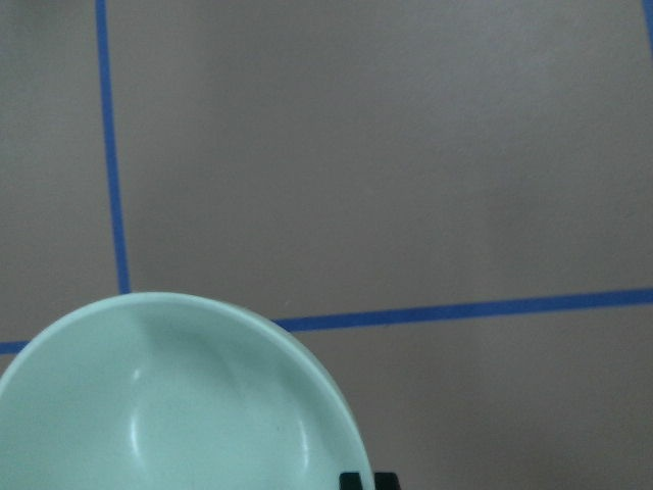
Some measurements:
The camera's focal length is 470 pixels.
Q: Give me the depth of the surface at x=58, y=407.
A: 0.186 m.
Q: What's the spatial distance between the surface at x=182, y=311 and the surface at x=58, y=407?
A: 0.063 m.
Q: Which is the closer of the two, the surface at x=180, y=87 or the surface at x=182, y=311?
A: The surface at x=182, y=311.
Q: Tell me the distance from the viewpoint to the surface at x=306, y=331.
A: 0.332 m.
Q: Quick one: depth of the surface at x=225, y=474?
A: 0.194 m.
Q: Is it the surface at x=436, y=93 or the surface at x=179, y=354 that's closer to the camera?
A: The surface at x=179, y=354.
